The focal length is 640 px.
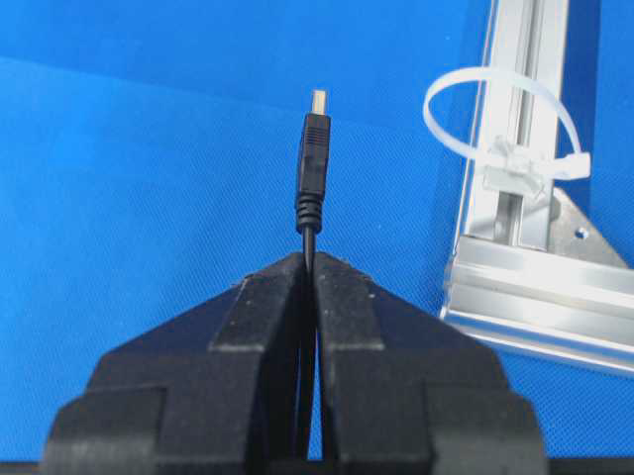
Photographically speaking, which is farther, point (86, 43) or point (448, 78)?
point (86, 43)

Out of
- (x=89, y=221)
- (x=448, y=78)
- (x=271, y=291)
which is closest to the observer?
(x=271, y=291)

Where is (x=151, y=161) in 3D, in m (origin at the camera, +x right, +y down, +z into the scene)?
(-0.070, -0.037, 0.277)

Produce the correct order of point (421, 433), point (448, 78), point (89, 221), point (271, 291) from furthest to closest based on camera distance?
point (89, 221) → point (448, 78) → point (271, 291) → point (421, 433)

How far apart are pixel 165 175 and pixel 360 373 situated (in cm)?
21.5

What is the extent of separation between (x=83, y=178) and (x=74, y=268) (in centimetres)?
4.2

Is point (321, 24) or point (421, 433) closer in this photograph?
point (421, 433)

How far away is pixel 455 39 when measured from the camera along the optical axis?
29.9cm

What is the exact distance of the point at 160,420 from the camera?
0.067m

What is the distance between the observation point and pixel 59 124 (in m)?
0.288

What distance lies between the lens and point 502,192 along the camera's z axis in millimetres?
233

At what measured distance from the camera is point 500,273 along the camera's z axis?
0.717 feet

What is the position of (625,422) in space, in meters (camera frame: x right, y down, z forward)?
(0.108, 0.061, 0.222)

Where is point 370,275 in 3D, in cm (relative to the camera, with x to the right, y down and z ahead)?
(2.2, 1.1, 24.9)

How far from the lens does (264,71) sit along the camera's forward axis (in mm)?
296

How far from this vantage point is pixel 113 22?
1.029 feet

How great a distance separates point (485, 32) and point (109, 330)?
21.3cm

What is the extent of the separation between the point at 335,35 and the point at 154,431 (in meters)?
0.268

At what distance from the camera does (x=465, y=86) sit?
28.8 cm

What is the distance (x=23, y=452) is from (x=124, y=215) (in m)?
0.097

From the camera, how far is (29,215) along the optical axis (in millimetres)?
268

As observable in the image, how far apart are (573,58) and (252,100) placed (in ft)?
0.482

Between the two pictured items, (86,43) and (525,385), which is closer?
(525,385)
